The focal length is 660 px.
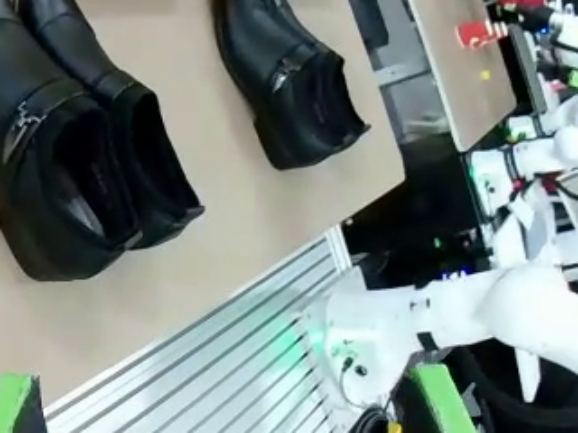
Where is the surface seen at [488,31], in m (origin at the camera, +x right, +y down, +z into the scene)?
(0.808, -0.732, 2.480)

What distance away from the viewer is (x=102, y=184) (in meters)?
0.483

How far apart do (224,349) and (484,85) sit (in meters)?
1.931

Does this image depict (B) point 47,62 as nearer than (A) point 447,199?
Yes

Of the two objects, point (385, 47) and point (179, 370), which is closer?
point (179, 370)

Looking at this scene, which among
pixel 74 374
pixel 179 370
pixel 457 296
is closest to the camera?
pixel 74 374

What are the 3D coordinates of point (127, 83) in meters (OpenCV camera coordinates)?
(-0.129, -0.107, 0.507)

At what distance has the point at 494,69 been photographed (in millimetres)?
2687

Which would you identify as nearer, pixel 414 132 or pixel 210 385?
pixel 210 385

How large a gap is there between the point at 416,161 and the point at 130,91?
1.717 metres

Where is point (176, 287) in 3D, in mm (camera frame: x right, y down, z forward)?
(-111, 71, 638)

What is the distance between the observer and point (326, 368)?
107.8 centimetres

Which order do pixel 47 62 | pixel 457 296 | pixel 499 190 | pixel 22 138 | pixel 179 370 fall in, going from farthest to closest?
pixel 499 190, pixel 457 296, pixel 179 370, pixel 47 62, pixel 22 138

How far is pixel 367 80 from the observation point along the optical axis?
1176 millimetres

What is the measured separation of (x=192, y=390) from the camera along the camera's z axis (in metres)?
0.827

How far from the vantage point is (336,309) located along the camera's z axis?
3.633ft

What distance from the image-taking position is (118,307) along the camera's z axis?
22.41 inches

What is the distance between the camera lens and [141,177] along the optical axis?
50.7 centimetres

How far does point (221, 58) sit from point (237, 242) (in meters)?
0.232

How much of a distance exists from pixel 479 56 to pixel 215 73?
1.983 meters

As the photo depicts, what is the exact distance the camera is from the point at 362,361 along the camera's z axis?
42.66 inches

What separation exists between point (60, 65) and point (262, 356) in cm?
58.5

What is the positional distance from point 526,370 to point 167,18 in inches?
76.27
